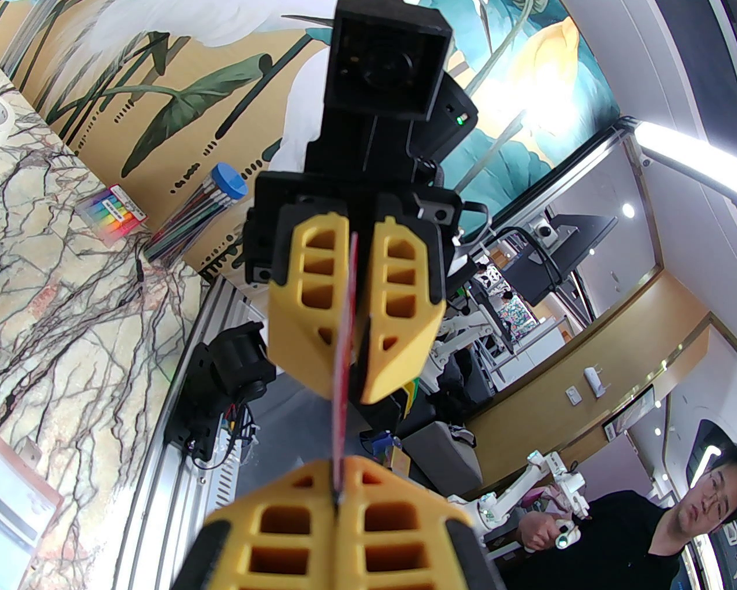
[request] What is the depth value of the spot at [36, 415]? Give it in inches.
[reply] Estimated at 10.4 in.
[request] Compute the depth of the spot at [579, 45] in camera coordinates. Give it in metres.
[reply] Close to 0.581 m.
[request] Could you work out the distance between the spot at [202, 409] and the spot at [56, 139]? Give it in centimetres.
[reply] Estimated: 55.9 cm.
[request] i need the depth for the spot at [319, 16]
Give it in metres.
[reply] Somewhere near 0.532 m.
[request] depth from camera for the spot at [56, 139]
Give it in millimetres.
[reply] Approximately 485 mm.
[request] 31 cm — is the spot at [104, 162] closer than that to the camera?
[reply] No.
